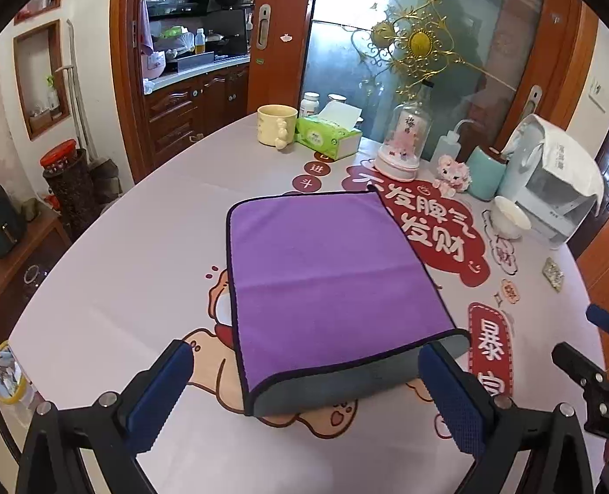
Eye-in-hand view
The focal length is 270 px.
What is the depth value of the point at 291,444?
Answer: The point at 291,444 is at a depth of 21 centimetres.
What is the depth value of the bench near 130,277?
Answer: The bench near 130,277 is at a depth of 32 centimetres.
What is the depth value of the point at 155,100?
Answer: The point at 155,100 is at a depth of 110 centimetres.
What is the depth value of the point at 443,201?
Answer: The point at 443,201 is at a depth of 56 centimetres.
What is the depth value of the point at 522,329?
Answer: The point at 522,329 is at a depth of 34 centimetres.
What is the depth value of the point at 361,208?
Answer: The point at 361,208 is at a depth of 47 centimetres.
